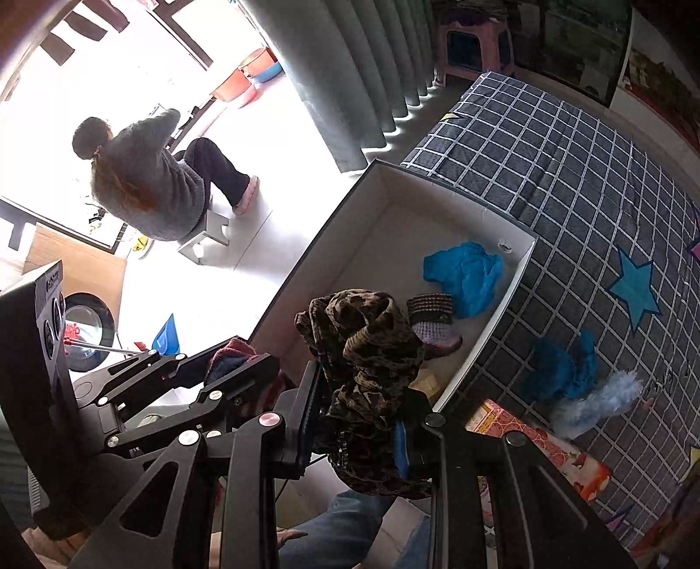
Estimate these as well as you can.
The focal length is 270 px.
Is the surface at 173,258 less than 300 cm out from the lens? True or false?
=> True
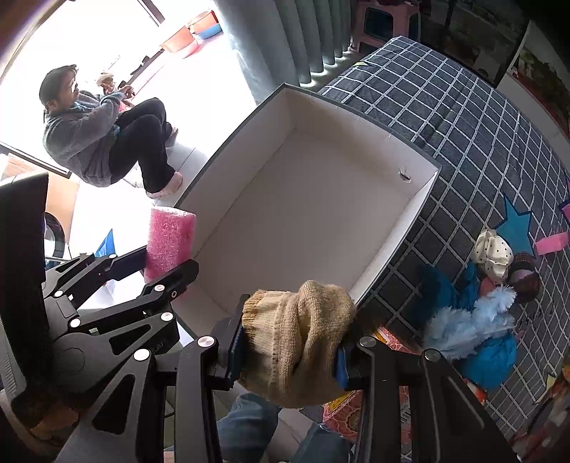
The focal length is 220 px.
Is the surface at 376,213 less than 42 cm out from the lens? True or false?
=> True
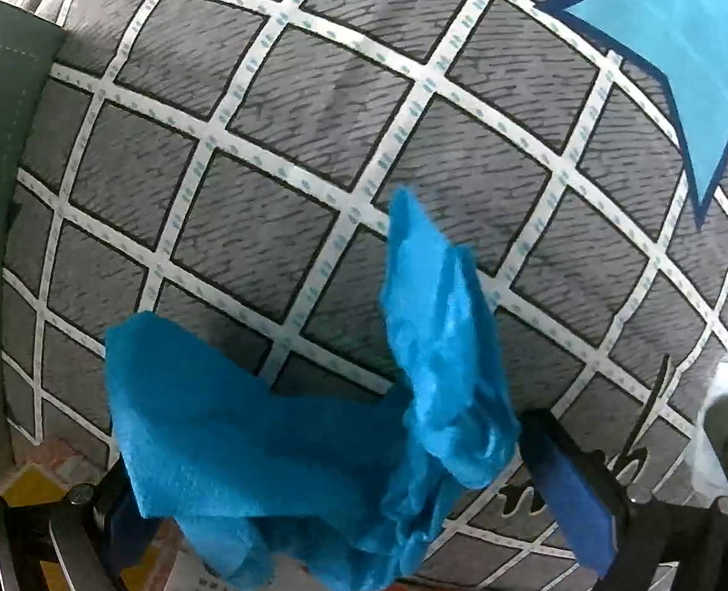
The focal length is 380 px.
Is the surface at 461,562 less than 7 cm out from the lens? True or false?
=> False
